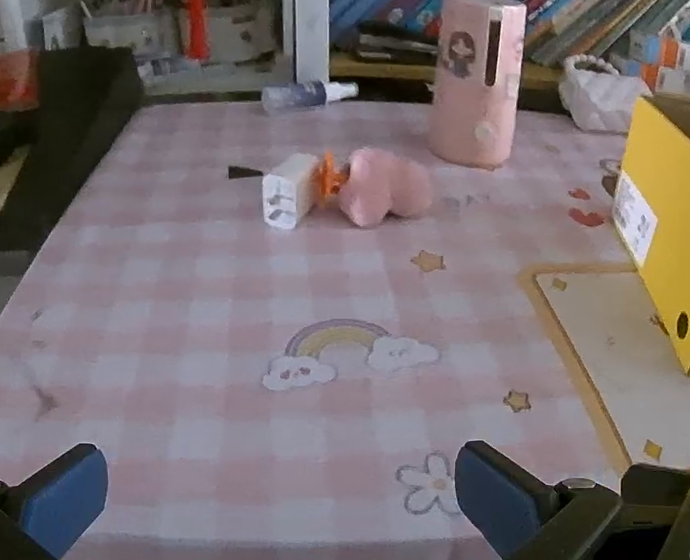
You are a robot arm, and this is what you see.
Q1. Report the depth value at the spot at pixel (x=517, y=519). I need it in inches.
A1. 4.2 inches

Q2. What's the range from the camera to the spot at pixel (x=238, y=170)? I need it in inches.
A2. 21.8 inches

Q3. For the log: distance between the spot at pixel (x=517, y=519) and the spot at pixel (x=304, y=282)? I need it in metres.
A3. 0.323 metres

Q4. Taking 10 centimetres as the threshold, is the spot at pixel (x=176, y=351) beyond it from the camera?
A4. yes

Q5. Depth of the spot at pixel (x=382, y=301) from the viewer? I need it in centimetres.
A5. 40.5 centimetres

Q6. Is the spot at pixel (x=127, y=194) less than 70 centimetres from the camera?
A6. yes

